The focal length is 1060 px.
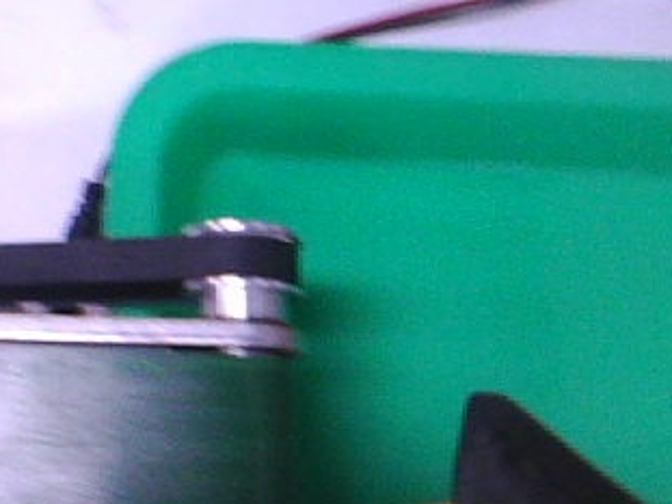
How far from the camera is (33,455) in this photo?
21.3 cm

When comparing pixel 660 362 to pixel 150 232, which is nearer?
pixel 150 232

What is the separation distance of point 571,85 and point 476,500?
0.651 ft

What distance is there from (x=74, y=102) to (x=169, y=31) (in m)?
0.036

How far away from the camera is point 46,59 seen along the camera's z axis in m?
0.305

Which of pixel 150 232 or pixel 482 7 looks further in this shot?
pixel 482 7

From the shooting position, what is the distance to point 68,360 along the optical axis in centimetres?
21.8

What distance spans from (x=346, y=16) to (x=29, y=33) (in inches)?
3.77

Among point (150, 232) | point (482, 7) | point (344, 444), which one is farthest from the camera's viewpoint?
point (482, 7)

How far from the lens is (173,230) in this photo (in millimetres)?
277

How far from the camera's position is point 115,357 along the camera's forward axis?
22.0 centimetres

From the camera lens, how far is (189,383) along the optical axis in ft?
0.726

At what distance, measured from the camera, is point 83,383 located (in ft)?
0.714

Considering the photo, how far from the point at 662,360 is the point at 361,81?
0.112 meters

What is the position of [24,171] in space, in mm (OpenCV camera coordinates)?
(-88, -23, 294)

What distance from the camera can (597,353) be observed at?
0.306m

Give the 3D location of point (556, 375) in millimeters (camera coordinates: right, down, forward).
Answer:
(59, 33, 302)

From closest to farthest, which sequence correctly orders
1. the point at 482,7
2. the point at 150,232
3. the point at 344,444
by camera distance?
the point at 150,232, the point at 344,444, the point at 482,7

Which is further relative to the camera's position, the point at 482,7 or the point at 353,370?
the point at 482,7

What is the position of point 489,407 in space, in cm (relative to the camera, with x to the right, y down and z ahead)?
(1.5, 1.6, 11.4)

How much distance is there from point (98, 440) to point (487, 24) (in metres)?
0.180

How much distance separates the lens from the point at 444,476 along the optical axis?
29.1 cm

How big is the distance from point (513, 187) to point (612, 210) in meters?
0.028
